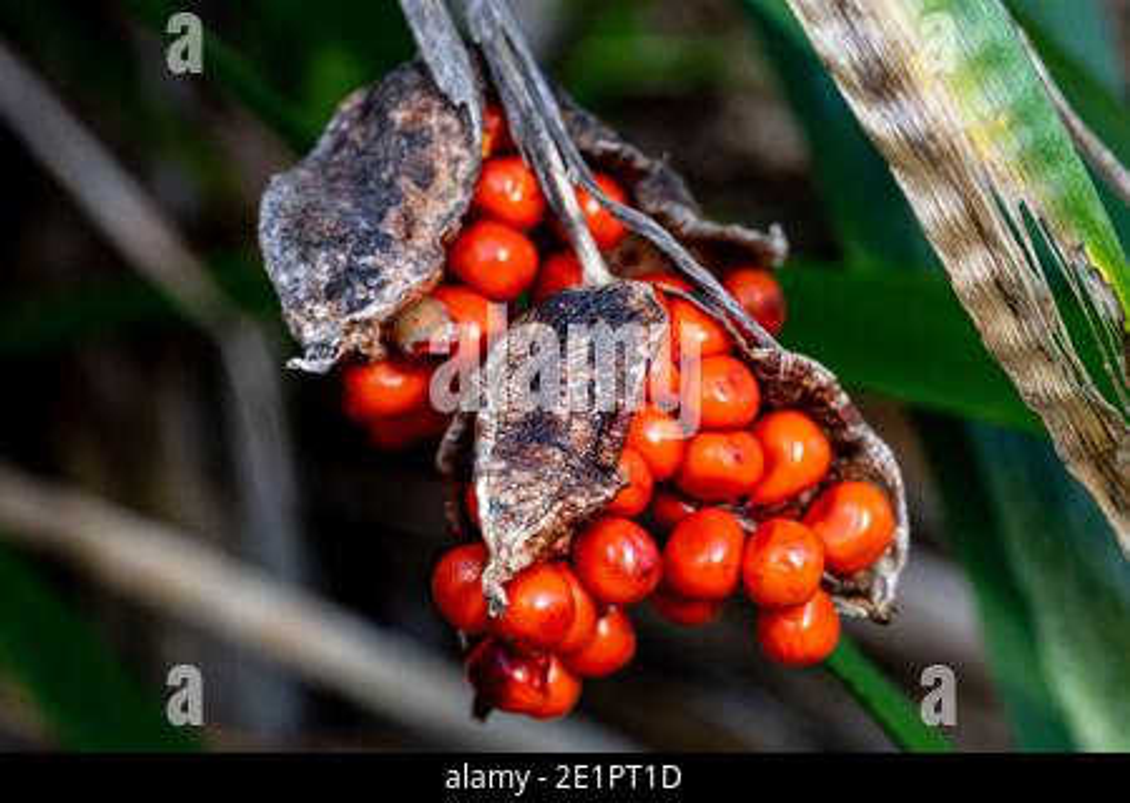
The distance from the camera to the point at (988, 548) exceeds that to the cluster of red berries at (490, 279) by 2.0 inches.
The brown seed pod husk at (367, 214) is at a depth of 9.4 inches.
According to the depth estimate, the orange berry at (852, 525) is 9.2 inches from the camera.
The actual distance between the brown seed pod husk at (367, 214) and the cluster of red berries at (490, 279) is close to 0.6 inches.
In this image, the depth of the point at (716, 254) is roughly 9.9 inches.
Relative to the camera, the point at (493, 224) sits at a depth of 9.5 inches.
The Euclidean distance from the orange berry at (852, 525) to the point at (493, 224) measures 1.9 inches.
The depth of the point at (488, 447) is 8.8 inches.
